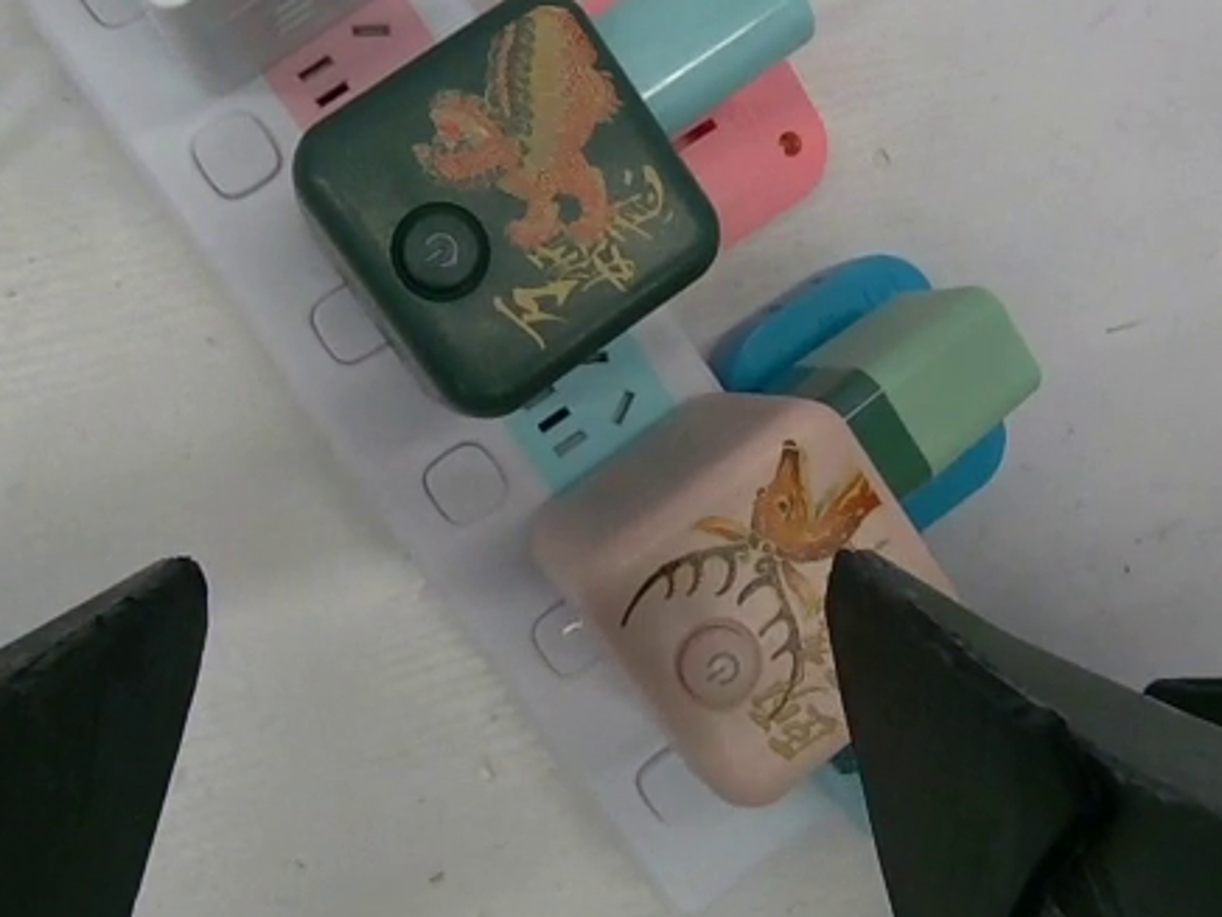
Query: Mirror this picture across its horizontal midline: is the socket now left or right of centre? Return JSON.
Result: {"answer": "left"}
Query: To guide a person at the camera from the socket to the peach cube plug near 744,621, do I say go right or left? Return JSON.
Result: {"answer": "right"}
Query: A card covers exactly one half of the image, right or left. Which half must it be if the mint plug near 926,382 is hidden? Return JSON.
Result: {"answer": "right"}
Query: Which edge of the photo, right or left, is the mint plug near 926,382 farther from? Return JSON.
Result: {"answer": "left"}
Query: If fog creeps into the image from the bottom edge, which of the socket or the mint plug near 926,382 is swallowed first? Return JSON.
Result: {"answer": "the mint plug"}
